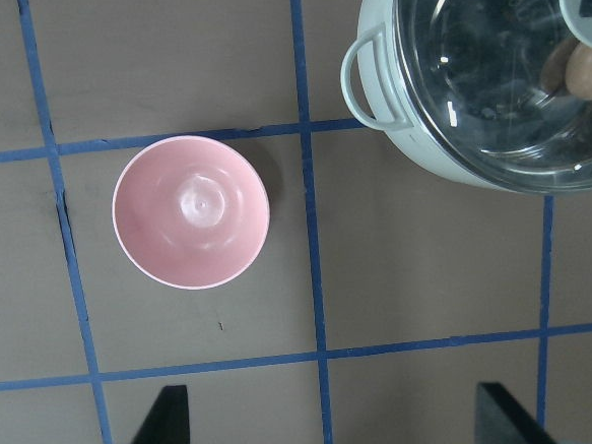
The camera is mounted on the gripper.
Range to the spot at pixel (88,405)? No need to be exact. Say it as you would aloud. Fifty centimetres
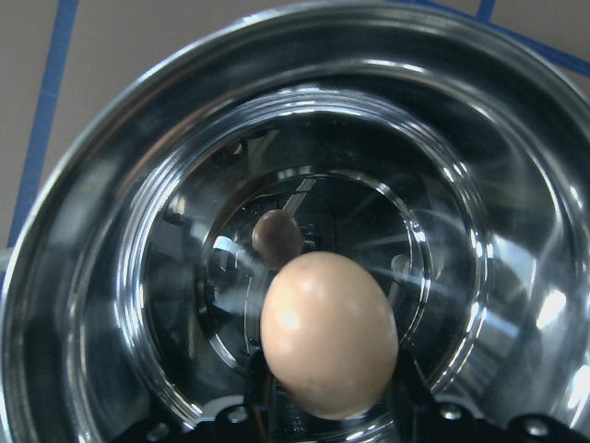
Range to the spot at pixel (254,404)? No need to be exact. Say it as you would aloud. Twelve centimetres
